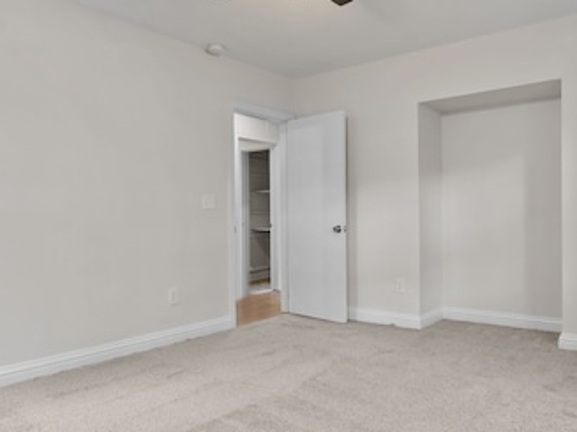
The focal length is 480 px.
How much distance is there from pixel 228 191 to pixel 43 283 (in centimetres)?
165

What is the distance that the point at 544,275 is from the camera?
391 cm

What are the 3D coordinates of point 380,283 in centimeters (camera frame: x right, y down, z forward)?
(87, 63, 438)

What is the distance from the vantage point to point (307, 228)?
479 cm

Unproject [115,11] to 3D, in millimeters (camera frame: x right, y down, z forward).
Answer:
(-1173, -1409, 3463)

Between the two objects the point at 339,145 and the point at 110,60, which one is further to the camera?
the point at 339,145

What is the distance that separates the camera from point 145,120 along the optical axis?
12.2 feet

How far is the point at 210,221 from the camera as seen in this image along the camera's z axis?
13.7ft

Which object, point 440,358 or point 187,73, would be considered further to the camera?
point 187,73

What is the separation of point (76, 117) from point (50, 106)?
0.56ft

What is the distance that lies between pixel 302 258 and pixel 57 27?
2789 millimetres

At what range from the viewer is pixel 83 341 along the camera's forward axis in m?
3.35

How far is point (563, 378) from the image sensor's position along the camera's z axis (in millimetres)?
2700

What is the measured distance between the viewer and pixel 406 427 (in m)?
2.15

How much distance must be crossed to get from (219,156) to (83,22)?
139cm

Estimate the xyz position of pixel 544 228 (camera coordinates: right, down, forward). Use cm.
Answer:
(219, 11, 391)

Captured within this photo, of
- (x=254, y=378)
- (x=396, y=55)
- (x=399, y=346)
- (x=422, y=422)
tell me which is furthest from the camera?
(x=396, y=55)

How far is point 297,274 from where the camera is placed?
4.86 meters

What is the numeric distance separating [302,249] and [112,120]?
7.07 feet

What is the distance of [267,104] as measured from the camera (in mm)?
4736

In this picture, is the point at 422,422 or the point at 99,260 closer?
the point at 422,422

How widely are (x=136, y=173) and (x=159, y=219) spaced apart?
1.27ft

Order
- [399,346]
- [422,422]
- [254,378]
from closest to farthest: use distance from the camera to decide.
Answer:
[422,422] → [254,378] → [399,346]
